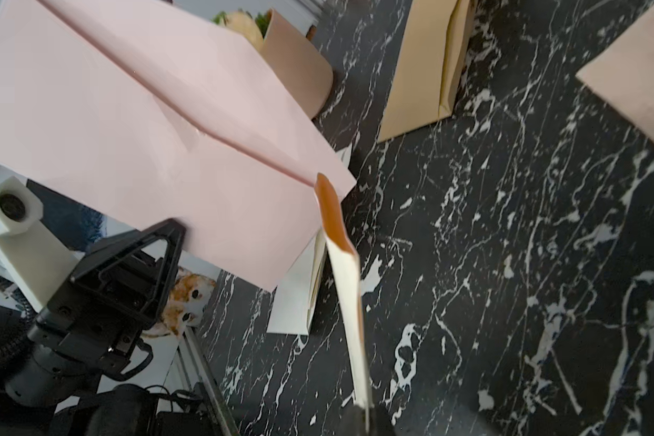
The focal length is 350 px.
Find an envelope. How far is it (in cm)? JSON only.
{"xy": [130, 103], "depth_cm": 21.7}
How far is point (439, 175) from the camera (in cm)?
30.4
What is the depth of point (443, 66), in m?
0.345
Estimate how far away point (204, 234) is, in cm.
26.7
